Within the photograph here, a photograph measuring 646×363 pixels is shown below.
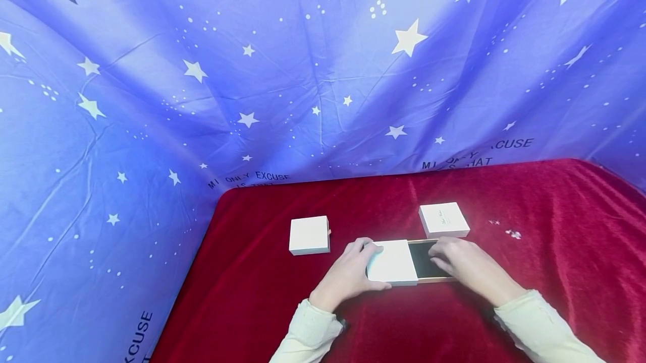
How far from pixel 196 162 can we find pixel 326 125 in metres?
0.370

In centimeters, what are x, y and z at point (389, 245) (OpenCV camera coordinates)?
(15.6, 15.0, 49.9)

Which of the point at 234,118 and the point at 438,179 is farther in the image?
the point at 438,179

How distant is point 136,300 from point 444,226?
0.619 m

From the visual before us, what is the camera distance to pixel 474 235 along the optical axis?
508mm

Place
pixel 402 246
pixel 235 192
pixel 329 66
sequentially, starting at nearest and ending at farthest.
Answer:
pixel 329 66 → pixel 402 246 → pixel 235 192

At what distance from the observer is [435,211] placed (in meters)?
0.533

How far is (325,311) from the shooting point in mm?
382

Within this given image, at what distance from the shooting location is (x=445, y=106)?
18.41 inches

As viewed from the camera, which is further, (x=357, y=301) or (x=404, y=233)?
(x=404, y=233)

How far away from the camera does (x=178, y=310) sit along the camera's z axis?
0.516 meters

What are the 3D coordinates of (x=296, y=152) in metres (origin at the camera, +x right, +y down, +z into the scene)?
(-0.047, -0.082, 0.604)

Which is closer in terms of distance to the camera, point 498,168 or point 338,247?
point 338,247

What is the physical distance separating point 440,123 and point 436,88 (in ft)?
0.350

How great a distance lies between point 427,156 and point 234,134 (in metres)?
0.473

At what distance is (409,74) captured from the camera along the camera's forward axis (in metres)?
0.401

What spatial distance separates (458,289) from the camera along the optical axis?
452 millimetres

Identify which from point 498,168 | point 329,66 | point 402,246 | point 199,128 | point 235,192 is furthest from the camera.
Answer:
point 235,192

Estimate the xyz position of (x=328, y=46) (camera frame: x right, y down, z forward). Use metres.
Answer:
(0.022, -0.259, 0.411)

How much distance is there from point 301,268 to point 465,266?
0.327 meters

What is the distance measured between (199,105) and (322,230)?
1.335ft

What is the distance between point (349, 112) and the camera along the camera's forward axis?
47.0 centimetres

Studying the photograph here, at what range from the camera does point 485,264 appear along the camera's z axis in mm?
364
